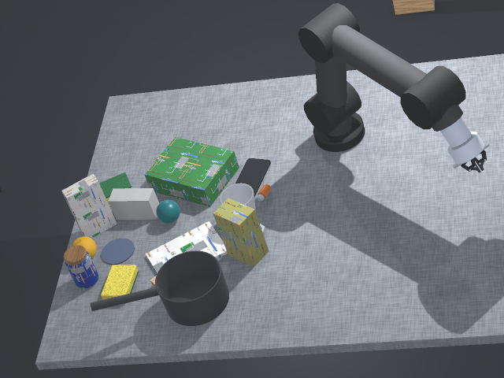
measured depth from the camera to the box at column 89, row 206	3.7 m
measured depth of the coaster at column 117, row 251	3.7 m
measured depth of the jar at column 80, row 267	3.5 m
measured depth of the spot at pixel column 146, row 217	3.7 m
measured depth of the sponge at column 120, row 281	3.5 m
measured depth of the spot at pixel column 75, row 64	5.4 m
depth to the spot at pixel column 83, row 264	3.5 m
